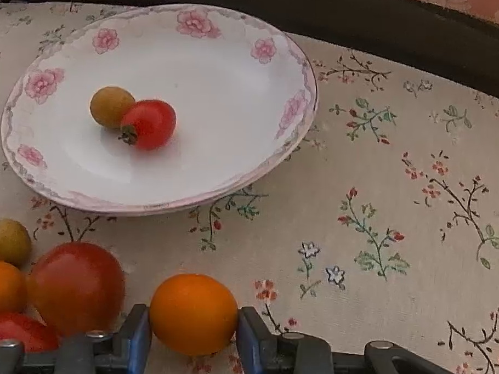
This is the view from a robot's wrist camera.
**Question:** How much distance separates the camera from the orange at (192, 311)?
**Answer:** 13.2cm.

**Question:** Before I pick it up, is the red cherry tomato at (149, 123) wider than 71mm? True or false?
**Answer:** False.

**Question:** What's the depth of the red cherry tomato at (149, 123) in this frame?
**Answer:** 21.1cm.

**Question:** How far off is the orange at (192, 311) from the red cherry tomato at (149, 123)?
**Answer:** 11.5cm.

